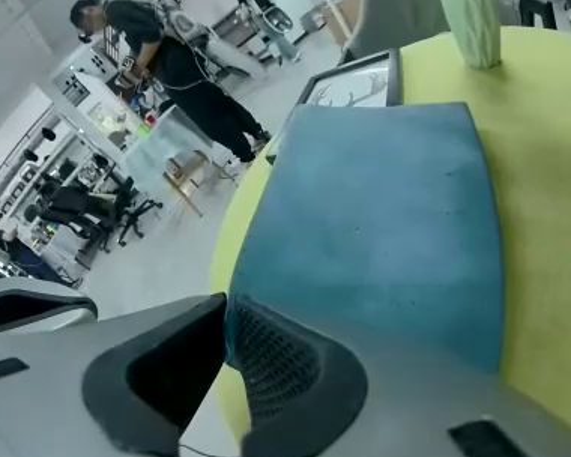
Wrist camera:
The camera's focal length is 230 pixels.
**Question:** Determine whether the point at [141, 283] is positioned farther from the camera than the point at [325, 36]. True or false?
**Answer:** False.

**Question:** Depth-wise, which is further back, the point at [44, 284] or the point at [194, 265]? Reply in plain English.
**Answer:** Of the point at [44, 284] and the point at [194, 265], the one with the larger depth is the point at [194, 265].

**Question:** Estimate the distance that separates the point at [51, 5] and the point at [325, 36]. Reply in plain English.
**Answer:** The estimated distance from the point at [325, 36] to the point at [51, 5] is 4.23 m.

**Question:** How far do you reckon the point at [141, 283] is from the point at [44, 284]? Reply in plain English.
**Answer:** The estimated distance from the point at [44, 284] to the point at [141, 283] is 1.82 m.

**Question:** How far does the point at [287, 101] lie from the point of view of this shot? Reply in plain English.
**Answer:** Along the camera's viewing axis, the point at [287, 101] is 2.22 m out.

